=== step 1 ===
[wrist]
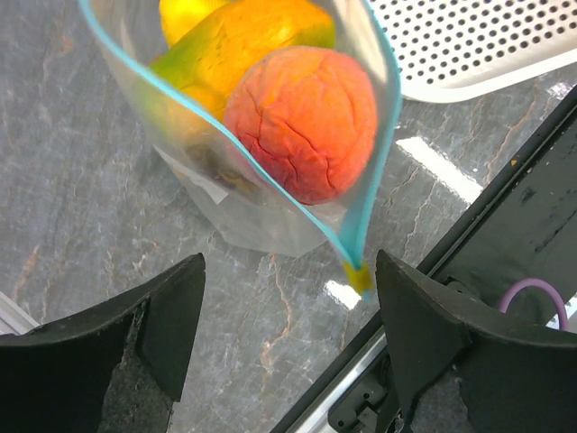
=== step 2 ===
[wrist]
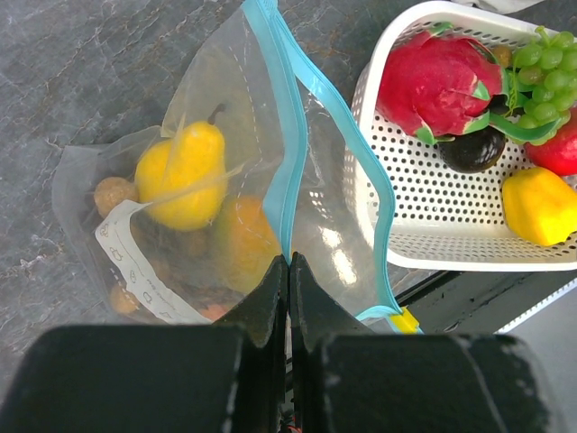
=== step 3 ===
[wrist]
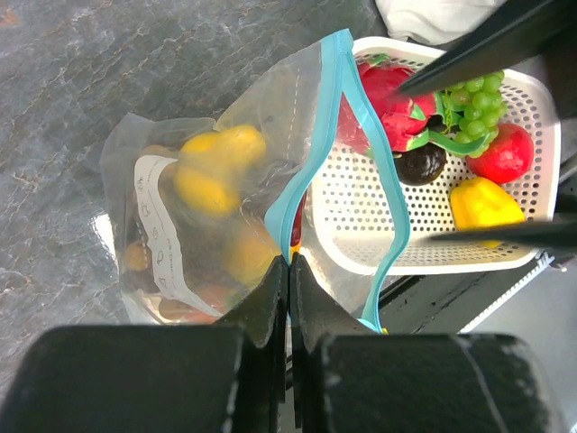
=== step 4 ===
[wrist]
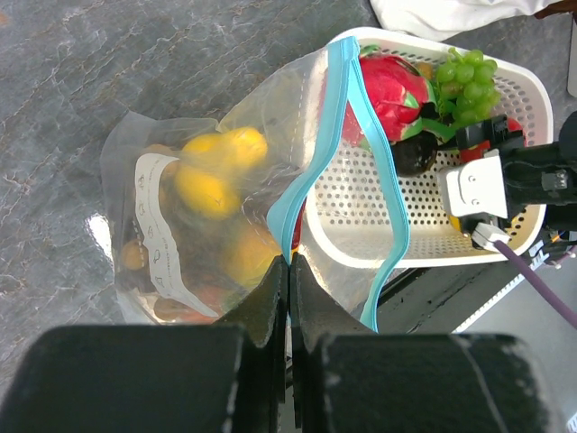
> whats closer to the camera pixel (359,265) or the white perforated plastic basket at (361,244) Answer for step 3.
pixel (359,265)
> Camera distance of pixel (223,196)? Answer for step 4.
26.9 cm
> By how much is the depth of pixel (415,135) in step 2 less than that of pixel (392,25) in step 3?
8.9 cm
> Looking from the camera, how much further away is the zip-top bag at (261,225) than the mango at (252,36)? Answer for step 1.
20.7 cm
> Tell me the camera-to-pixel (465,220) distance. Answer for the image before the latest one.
47.2 cm
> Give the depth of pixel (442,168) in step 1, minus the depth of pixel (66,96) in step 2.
4.9 cm
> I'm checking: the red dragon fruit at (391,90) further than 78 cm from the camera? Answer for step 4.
no
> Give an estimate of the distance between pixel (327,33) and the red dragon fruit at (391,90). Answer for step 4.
14.1 cm
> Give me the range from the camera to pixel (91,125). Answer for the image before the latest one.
33.6 cm
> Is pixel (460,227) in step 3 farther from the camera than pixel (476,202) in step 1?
yes
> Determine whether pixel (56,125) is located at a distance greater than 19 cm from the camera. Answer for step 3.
yes
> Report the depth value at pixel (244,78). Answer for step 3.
38.7 cm
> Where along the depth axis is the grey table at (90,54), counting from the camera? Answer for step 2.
30.7 cm
